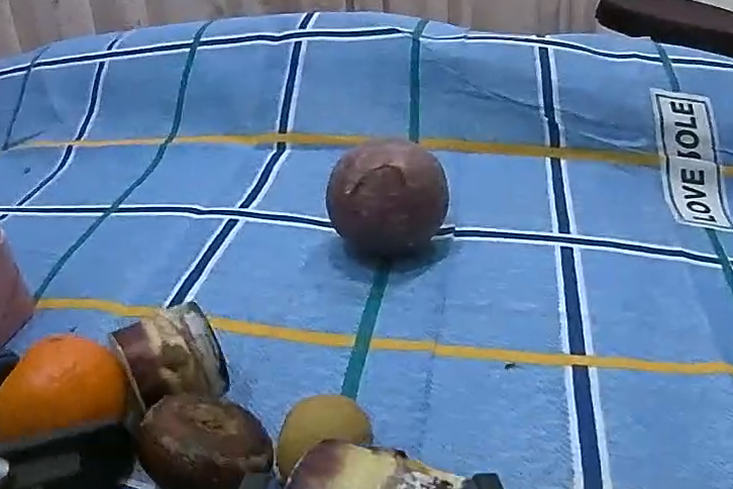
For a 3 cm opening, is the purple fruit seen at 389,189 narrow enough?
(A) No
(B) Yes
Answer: A
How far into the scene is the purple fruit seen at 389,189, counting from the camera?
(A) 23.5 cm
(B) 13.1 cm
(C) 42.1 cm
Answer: A
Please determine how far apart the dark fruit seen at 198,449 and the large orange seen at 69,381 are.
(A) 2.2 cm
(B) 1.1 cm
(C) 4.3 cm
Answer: C
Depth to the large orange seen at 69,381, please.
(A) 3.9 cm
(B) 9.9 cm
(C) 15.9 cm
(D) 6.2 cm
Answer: C
